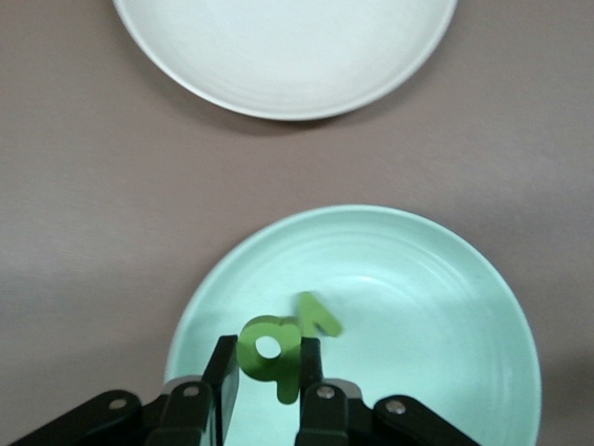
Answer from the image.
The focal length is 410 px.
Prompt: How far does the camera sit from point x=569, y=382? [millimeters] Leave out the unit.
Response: 248

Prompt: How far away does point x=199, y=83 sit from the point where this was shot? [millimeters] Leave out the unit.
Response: 222

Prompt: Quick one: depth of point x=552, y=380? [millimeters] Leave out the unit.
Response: 248

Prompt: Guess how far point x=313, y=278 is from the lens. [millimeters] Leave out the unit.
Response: 235

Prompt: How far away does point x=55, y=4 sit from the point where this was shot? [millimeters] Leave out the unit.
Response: 239

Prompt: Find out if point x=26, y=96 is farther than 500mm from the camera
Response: No

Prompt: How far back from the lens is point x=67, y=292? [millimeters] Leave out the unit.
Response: 234

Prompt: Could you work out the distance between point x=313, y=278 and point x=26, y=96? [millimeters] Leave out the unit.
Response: 199

